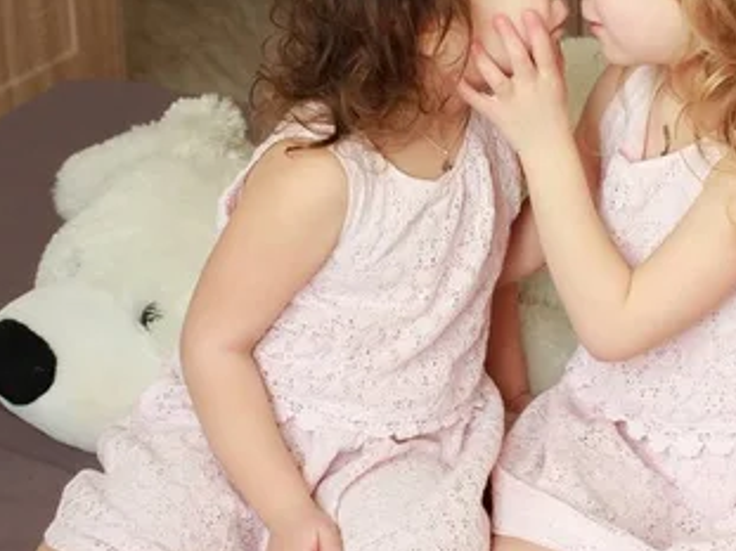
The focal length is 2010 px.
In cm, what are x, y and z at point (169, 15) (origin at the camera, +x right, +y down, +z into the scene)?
(-38, -50, 392)

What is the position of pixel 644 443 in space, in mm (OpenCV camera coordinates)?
(233, 142, 1687)

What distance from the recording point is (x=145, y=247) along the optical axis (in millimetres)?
1919

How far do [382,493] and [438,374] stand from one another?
125 mm

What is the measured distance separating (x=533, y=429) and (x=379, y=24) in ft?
1.30

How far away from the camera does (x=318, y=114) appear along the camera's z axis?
5.24 ft

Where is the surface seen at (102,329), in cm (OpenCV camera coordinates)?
(-24, 5, 184)

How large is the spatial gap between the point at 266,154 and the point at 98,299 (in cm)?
33

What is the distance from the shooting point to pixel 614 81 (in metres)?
1.75

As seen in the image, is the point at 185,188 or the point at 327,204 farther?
the point at 185,188

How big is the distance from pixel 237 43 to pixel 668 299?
2.29 meters

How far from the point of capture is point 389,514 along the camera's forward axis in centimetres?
156

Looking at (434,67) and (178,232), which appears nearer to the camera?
(434,67)

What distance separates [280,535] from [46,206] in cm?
76

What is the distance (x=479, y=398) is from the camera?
1.72 metres

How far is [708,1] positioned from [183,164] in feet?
2.28

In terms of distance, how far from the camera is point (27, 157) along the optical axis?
229cm

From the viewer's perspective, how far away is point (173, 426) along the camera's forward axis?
1671 mm

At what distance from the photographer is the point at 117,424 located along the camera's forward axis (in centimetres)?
173

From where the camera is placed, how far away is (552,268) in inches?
61.9

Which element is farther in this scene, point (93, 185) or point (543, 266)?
point (93, 185)
